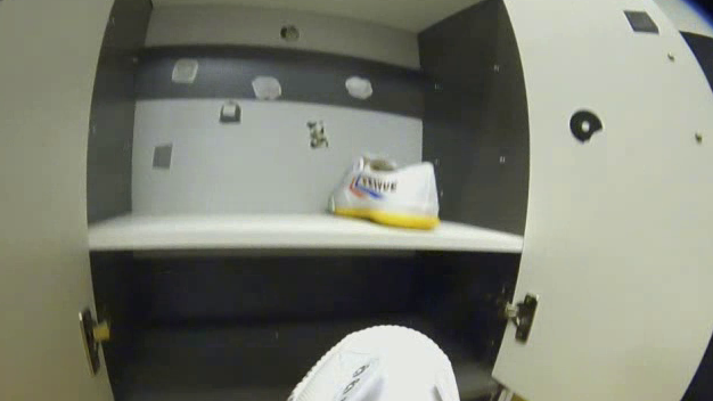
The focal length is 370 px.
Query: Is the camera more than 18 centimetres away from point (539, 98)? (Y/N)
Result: Y.
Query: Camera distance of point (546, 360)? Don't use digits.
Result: Thirty-two centimetres.
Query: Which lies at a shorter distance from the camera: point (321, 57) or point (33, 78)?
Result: Point (33, 78).
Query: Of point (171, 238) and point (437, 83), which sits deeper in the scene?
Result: Point (437, 83).
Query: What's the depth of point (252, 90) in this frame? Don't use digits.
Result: Fifty-two centimetres.
